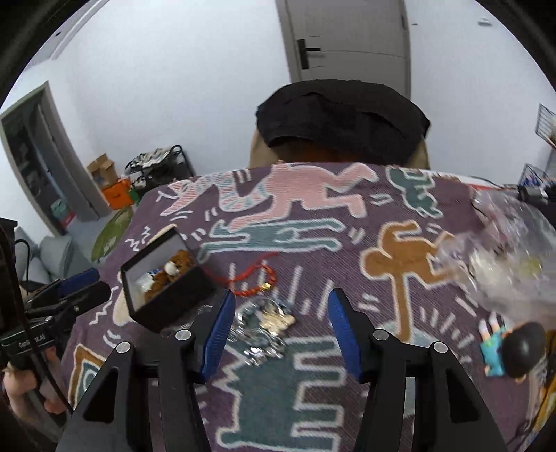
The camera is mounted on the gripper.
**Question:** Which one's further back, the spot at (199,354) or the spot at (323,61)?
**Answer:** spot at (323,61)

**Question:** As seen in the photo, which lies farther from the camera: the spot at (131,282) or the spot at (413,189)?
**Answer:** spot at (413,189)

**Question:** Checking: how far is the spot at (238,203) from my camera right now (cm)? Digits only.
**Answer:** 40.4

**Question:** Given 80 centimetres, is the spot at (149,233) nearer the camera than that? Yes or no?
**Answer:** Yes.

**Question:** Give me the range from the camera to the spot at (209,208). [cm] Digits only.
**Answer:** 41.2

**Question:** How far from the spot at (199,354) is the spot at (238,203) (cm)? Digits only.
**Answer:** 35.8

